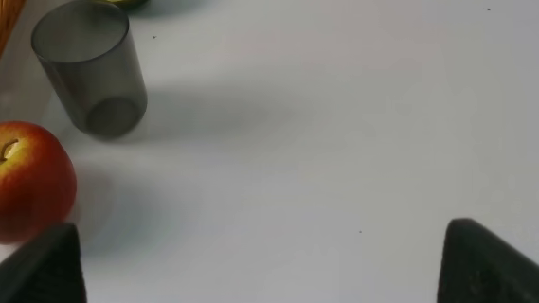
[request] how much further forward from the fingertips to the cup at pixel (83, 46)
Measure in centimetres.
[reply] ~29.9 cm
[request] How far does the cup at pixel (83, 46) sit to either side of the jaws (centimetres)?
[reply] 10.7 cm to the left
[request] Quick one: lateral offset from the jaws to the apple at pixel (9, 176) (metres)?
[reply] 0.140 m to the left
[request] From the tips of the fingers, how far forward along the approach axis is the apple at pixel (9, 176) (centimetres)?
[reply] ~21.8 cm
